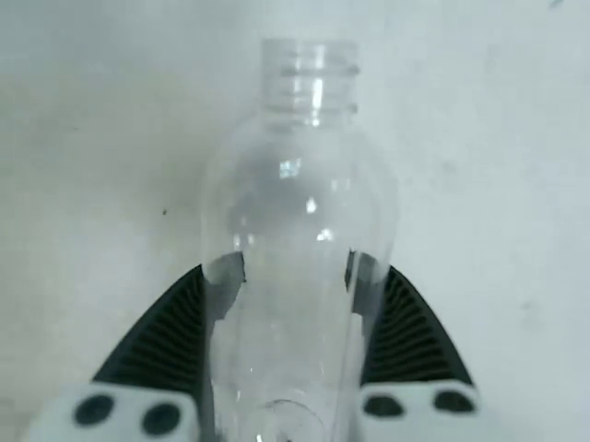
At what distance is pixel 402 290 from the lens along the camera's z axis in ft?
0.387

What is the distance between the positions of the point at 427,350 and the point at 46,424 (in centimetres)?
7.5

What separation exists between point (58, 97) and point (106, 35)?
2.8 cm

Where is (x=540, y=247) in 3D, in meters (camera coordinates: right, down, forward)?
(0.085, 0.009, 0.150)

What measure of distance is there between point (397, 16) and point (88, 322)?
0.170 metres

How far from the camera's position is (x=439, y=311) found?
0.547 ft

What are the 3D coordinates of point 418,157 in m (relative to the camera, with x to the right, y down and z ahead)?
(0.038, -0.021, 0.136)

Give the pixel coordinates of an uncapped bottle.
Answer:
(300, 184)

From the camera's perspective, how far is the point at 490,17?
0.380 feet

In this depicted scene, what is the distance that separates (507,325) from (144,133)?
156 mm

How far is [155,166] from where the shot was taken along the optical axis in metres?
0.145

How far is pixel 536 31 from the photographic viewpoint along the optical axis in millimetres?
117

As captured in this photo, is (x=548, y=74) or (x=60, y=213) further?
(x=60, y=213)

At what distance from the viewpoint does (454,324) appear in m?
0.170

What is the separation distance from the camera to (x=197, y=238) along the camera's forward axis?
0.519ft

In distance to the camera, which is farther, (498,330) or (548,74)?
(498,330)

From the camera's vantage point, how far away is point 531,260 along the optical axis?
15.3 cm
